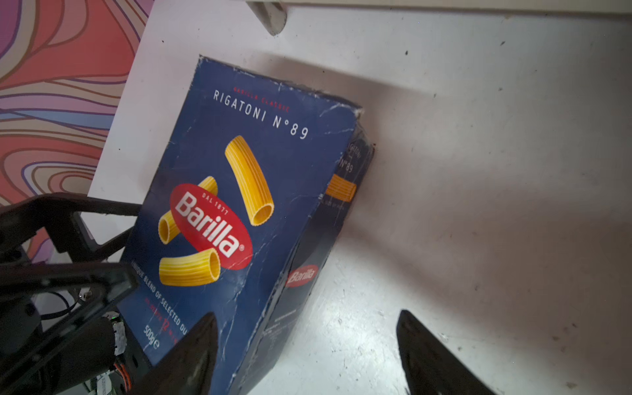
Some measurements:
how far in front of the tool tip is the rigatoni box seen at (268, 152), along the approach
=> 7.2 centimetres
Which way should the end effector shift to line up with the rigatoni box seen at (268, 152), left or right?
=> left
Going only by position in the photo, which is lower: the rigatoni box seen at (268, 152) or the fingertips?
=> the fingertips
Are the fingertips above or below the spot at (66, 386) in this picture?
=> above
